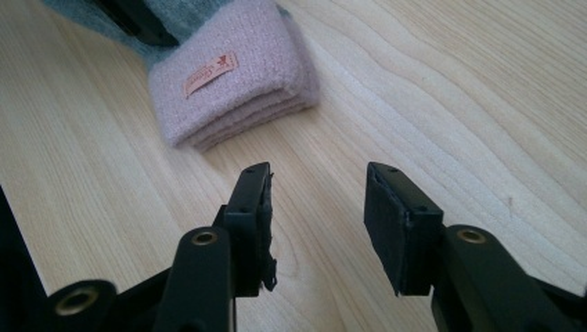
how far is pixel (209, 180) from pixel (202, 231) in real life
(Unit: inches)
4.0 in
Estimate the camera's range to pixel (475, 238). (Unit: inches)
Estimated at 2.7 in.
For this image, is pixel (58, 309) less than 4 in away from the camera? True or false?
True.
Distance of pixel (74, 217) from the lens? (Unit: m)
Roughly 0.175 m.
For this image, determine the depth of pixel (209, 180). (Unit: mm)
168 mm from the camera.
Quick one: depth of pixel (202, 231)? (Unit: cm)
The camera is 7.1 cm from pixel (202, 231).
